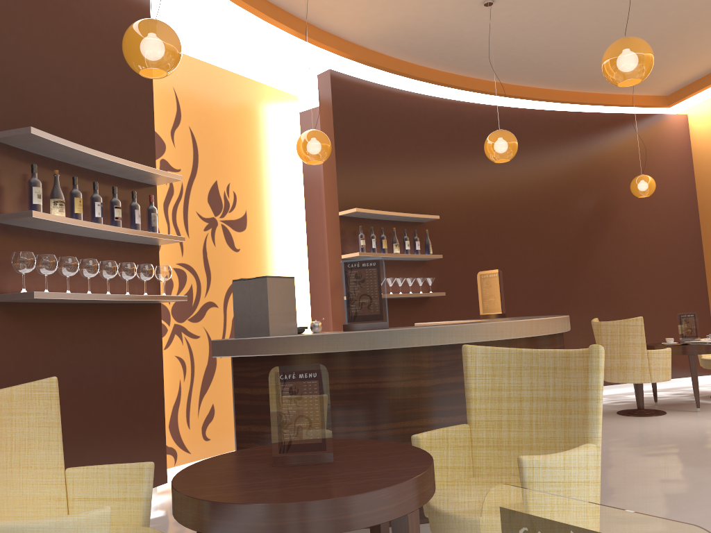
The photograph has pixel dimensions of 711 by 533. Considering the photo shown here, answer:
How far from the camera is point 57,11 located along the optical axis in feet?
12.6

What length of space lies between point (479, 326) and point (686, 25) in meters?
5.04

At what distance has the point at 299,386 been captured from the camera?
2.13 meters

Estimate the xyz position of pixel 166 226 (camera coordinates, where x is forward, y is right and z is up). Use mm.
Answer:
(5521, -1690, 358)

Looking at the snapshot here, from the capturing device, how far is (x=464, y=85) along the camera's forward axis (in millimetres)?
7390

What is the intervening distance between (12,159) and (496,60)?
17.5 ft

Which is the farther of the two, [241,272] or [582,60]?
[582,60]

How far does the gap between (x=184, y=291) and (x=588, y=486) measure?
14.0 ft

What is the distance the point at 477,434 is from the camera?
2.66 m

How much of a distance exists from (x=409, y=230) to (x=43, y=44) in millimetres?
4222

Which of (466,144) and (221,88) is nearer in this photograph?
(221,88)

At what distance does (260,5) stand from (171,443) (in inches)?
152

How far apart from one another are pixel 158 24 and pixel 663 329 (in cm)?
768

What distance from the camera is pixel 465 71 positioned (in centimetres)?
725

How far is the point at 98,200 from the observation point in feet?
12.5

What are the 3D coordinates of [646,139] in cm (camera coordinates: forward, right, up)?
(864, 409, 179)

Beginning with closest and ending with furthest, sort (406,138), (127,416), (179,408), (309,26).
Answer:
(127,416), (179,408), (309,26), (406,138)

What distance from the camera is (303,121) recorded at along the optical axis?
768 centimetres

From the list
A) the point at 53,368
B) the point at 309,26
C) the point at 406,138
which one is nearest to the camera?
the point at 53,368

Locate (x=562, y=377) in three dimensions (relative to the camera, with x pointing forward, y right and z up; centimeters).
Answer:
(249, 84, -45)

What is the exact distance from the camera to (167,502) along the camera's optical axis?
4.23 meters

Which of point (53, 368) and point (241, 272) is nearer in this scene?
point (53, 368)

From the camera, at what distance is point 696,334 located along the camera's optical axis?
6788 millimetres
